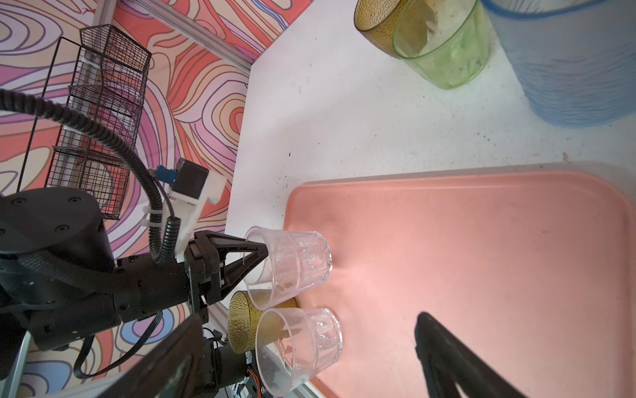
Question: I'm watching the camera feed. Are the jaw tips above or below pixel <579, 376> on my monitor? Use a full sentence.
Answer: The jaw tips appear above pixel <579, 376> in the image.

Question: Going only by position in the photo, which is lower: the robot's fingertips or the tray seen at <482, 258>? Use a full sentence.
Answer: The robot's fingertips are lower in the photo.

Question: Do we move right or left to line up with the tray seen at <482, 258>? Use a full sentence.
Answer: To line up with the tray seen at <482, 258>, the gripper must shift right.

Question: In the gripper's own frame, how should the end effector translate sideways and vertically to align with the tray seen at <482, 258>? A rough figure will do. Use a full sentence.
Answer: In the tool frame, pointing the fingers straight at the tray seen at <482, 258> calls for a shift of 16 cm to the right and 5 cm down.

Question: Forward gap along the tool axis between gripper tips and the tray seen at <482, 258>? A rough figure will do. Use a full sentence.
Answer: The forward distance from the fingertips along the tool axis to the tray seen at <482, 258> is 9 cm.

